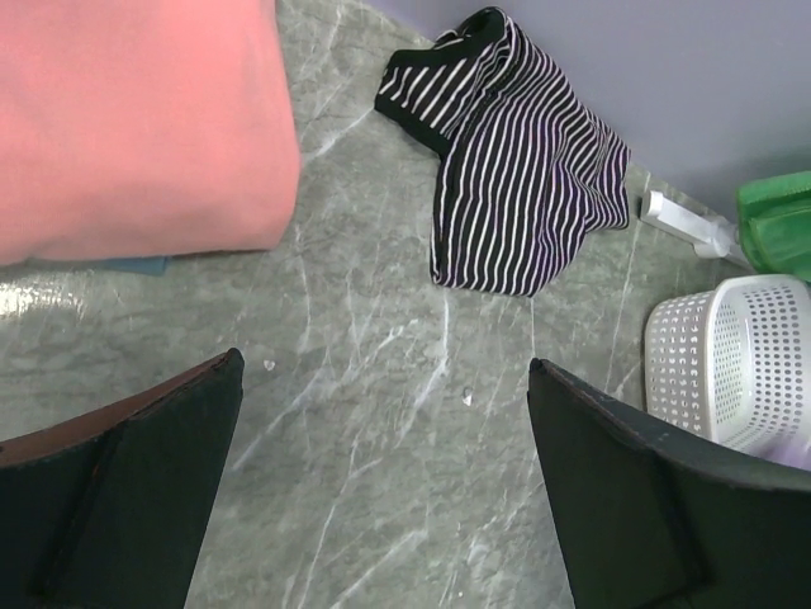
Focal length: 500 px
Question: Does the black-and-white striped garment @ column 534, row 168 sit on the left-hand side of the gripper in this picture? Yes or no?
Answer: No

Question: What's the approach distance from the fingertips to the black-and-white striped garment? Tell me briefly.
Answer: 11.3 inches ahead.

